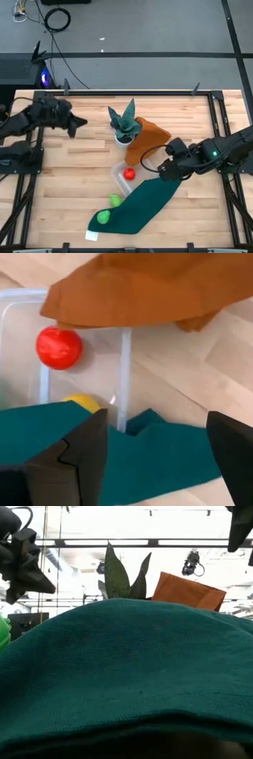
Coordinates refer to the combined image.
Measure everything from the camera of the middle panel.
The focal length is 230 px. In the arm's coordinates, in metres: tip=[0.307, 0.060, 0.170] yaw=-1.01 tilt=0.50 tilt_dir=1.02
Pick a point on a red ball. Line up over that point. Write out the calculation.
Red ball: pixel (58, 347)
Spot straight below the gripper: (178, 408)
Offset right in the picture ≈ -0.136 m
Offset up in the picture ≈ 0.073 m
Picture right, in the arm's axes = (cos(yaw), sin(yaw)) = (cos(-1.01), sin(-1.01)) = (0.532, -0.847)
Picture up, in the arm's axes = (-sin(yaw), cos(yaw)) = (0.847, 0.532)
Move = offset right × picture right + offset up × picture up = -0.136 × (0.532, -0.847) + 0.073 × (0.847, 0.532) = (-0.011, 0.154) m
Target = tip + move = (0.307, 0.060) + (-0.011, 0.154) = (0.296, 0.214) m
Length of the move = √((-0.011)² + 0.154²) = 0.154 m
Lined up to begin with (within 0.02 m)? 0.154 ≥ 0.02, so no
